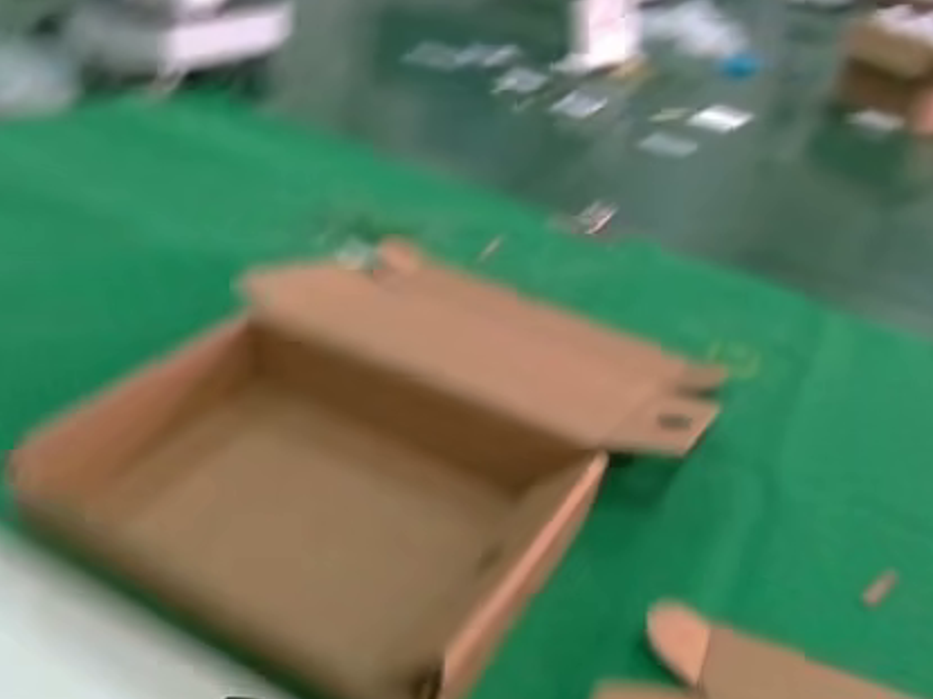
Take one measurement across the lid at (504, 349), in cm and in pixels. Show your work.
Actual span ≈ 32.1 cm
Edges: (286, 267), (706, 426)
Span in the image = √((706 − 286)² + (426 − 267)²) = 449 px
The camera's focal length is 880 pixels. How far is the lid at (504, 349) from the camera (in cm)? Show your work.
Distance = focal length × actual span / span in the image = 880 × 32.1 / 449 = 62.9 cm
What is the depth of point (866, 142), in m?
3.782
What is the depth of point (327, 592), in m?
0.441
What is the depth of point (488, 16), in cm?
454.4
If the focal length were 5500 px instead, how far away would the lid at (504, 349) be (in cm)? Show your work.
Distance = focal length × actual span / span in the image = 5500 × 32.1 / 449 = 393.2 cm
